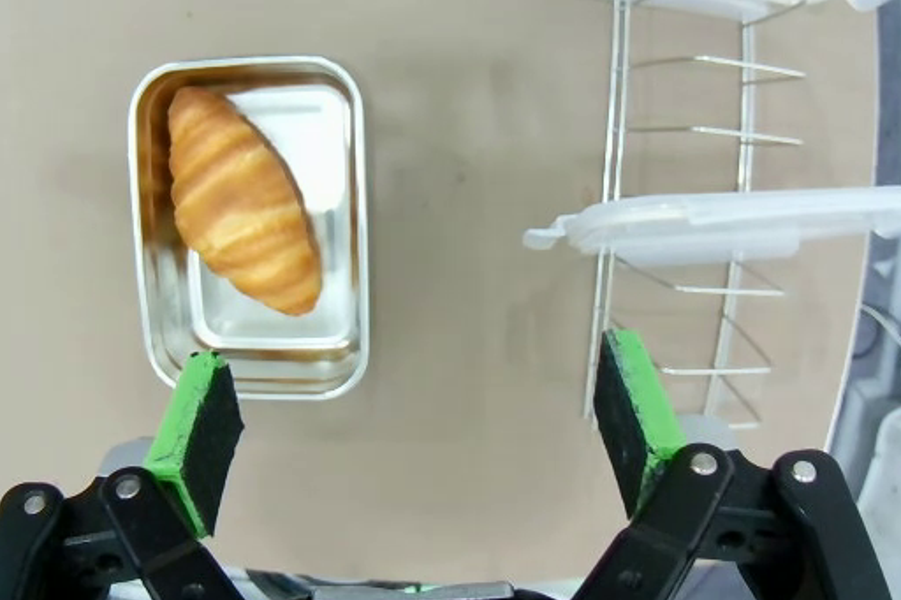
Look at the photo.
I'd like to know the width of the golden croissant @ <238, 203>.
a: 14.7 centimetres
b: 7.1 centimetres
=> b
What is the longest dimension of the golden croissant @ <238, 203>?
a: 7.0 centimetres
b: 13.2 centimetres
=> b
Please report the distance between the lens and the rack @ <743, 280>.
a: 38.5 centimetres
b: 20.8 centimetres
=> a
What is the distance between the golden croissant @ <238, 203> and the rack @ <743, 280>, measured point to point?
a: 32.2 centimetres
b: 56.1 centimetres
c: 97.7 centimetres
=> a
